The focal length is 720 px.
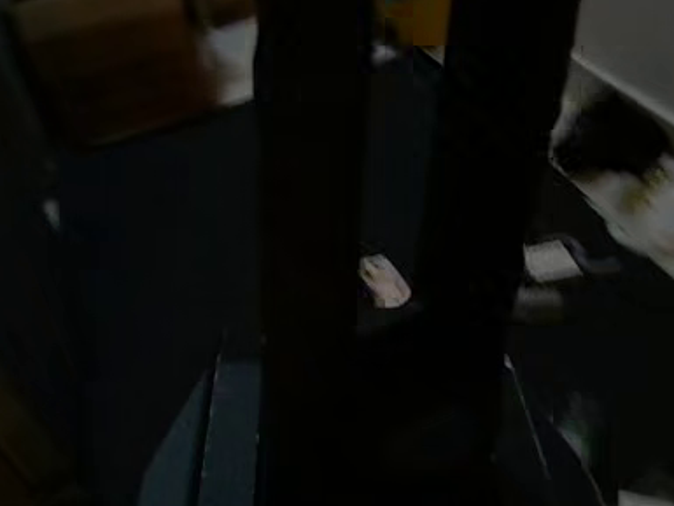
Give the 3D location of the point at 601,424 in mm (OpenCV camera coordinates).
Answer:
(349, 228, 954)

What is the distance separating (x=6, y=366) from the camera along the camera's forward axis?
2.687 feet

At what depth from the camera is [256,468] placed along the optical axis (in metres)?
0.072

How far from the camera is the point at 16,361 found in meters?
0.858

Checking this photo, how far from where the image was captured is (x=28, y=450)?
86.4cm

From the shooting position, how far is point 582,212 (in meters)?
1.264

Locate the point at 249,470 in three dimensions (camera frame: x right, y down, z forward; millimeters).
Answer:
(-9, 22, 71)

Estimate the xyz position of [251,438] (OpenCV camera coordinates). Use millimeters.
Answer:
(-9, 20, 75)

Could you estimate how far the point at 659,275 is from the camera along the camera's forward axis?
1.137 metres

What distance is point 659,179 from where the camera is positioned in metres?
1.220

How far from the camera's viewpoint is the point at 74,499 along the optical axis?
2.998 feet

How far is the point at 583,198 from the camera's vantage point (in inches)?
50.90
